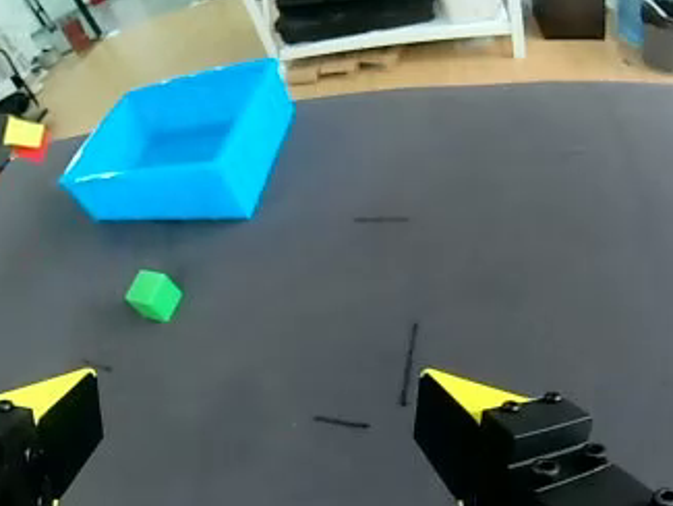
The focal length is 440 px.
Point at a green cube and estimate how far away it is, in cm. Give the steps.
Pixel: (156, 297)
Edge pixels: (134, 283), (177, 308)
Size in the image = sqrt((177 - 134)**2 + (308 - 283)**2) = 50 px
Actual size ~ 4.2 cm
Depth = focal length * actual size / size in the image = 440 * 4.2 / 50 = 37.0 cm
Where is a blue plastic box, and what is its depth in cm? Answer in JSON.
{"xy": [187, 146], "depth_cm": 53.0}
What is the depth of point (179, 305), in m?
0.369
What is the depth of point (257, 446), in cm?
26.2
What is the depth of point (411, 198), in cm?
34.9
